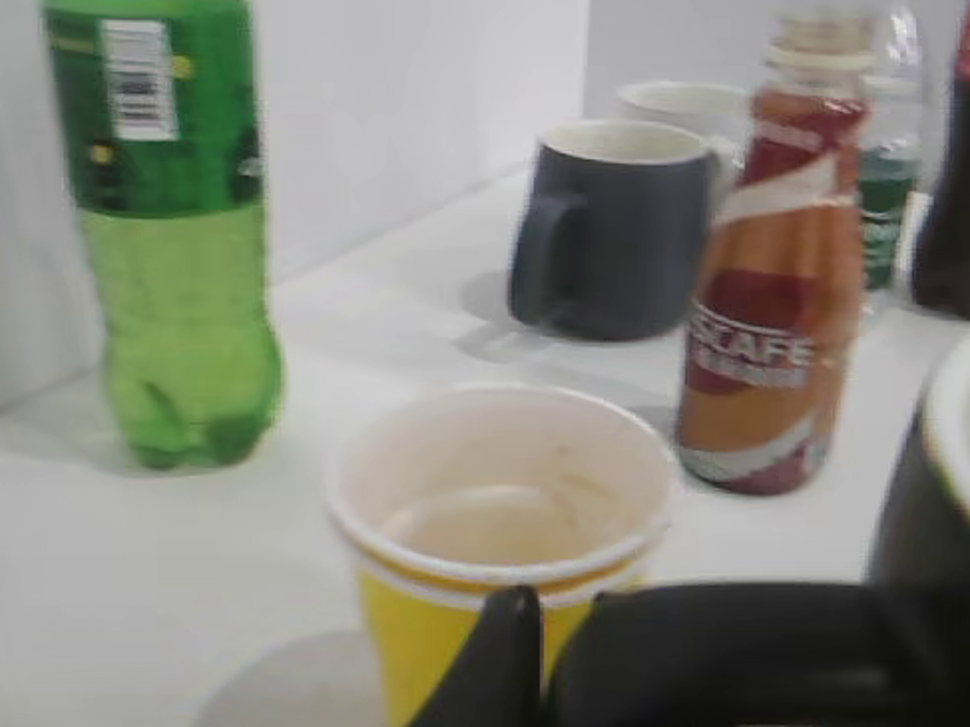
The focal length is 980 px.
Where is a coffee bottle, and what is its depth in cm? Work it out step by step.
Pixel: (773, 295)
Edges: (736, 493), (841, 12)
Span in the image = sqrt((841 - 736)^2 + (493 - 12)^2) = 492 px
Physical span: about 15.6 cm
Depth = focal length * physical span / span in the image = 980 * 15.6 / 492 = 31.1 cm
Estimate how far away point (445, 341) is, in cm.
44.4
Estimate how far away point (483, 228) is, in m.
0.583
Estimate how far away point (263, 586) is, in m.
0.290
